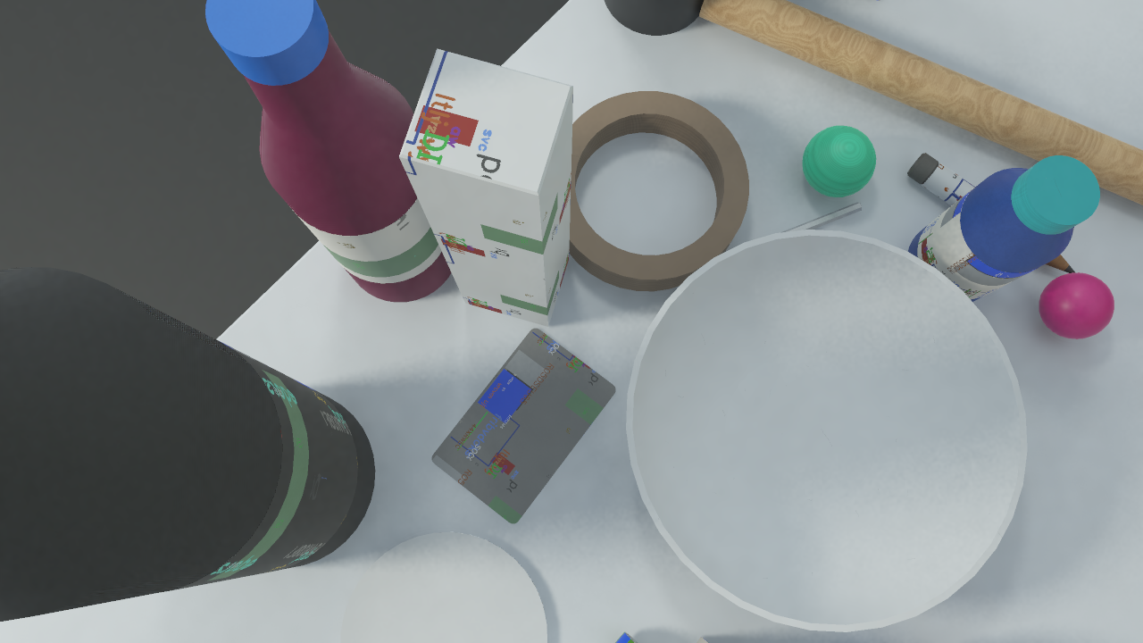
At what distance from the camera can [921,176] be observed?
48.0 centimetres

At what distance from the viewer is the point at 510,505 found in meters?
0.453

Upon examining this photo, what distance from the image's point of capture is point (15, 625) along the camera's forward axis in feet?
1.442

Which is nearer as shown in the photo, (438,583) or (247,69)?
(247,69)

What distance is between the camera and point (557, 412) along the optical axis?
463mm

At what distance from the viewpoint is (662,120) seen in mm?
478

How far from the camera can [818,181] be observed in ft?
1.531

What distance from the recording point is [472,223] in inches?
12.94

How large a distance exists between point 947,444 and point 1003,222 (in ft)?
0.375

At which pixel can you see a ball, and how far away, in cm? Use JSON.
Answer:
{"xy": [838, 161], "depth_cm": 45.6}

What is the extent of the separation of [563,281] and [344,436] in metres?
0.141

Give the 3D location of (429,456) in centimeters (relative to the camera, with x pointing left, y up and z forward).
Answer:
(7.1, -6.8, 45.8)

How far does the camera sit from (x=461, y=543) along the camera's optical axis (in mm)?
446

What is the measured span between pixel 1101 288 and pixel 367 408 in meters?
0.367

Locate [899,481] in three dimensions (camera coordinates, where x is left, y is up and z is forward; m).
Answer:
(-0.162, -0.079, 0.451)

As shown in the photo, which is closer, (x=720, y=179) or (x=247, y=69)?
(x=247, y=69)

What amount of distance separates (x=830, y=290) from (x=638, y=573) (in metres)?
0.169

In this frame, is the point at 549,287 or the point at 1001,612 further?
the point at 1001,612

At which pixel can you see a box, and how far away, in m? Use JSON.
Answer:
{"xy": [496, 180], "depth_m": 0.279}
